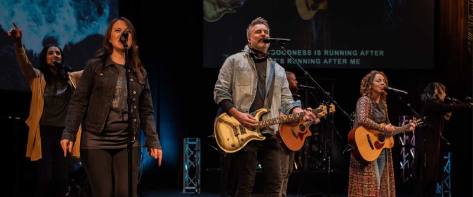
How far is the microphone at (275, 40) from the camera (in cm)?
435.9
